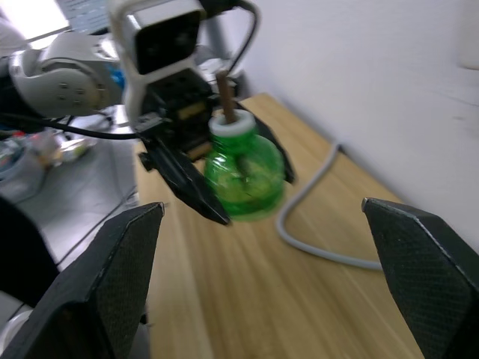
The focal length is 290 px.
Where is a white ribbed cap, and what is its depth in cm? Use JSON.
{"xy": [245, 123], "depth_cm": 14.9}
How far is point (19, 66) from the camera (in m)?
0.237
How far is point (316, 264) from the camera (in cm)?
29.6
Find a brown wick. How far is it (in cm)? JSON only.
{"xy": [221, 76], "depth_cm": 14.0}
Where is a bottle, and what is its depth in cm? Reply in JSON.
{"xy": [243, 166], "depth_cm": 15.7}
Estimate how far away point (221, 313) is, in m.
0.280
